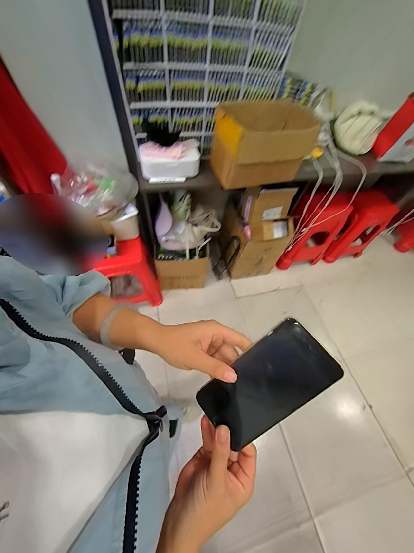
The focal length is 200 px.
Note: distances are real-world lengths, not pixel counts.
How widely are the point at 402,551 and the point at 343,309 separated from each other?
1.185 m

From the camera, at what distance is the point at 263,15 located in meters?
0.625

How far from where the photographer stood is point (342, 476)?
1045 mm

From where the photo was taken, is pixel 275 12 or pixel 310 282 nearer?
pixel 275 12

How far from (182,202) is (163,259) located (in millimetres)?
346

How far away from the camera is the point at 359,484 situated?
1014 mm

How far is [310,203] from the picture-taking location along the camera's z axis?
110.4cm

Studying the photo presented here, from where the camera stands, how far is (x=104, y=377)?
0.589ft

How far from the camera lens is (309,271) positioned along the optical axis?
1.694 metres

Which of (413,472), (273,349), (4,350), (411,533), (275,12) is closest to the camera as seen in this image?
(4,350)

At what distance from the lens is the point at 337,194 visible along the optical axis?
109.1cm

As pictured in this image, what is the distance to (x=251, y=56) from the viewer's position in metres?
0.695

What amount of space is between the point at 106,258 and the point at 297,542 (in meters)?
1.607

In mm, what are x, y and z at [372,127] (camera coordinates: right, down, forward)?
(858, -771, 1037)

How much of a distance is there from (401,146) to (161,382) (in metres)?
1.788

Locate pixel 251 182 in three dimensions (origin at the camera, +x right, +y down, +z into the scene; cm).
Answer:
(19.0, -39.9, 84.9)

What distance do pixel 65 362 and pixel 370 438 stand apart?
1.695 metres

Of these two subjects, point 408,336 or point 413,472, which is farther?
point 408,336

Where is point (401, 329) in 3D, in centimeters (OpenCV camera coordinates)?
(143.2, 39.0, 147.1)

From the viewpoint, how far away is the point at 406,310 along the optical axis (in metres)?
1.582

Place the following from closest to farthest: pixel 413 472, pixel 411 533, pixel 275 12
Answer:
pixel 275 12 → pixel 411 533 → pixel 413 472

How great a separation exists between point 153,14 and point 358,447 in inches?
82.14

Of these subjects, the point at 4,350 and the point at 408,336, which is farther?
the point at 408,336
